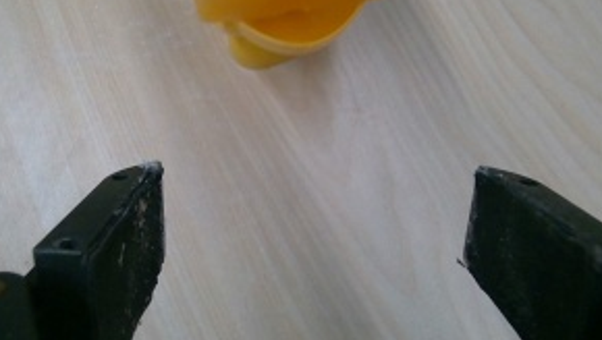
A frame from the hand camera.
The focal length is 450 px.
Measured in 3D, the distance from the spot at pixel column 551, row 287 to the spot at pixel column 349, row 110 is 15cm.
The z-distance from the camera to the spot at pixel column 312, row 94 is 22cm.
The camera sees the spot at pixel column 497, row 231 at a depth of 9cm.
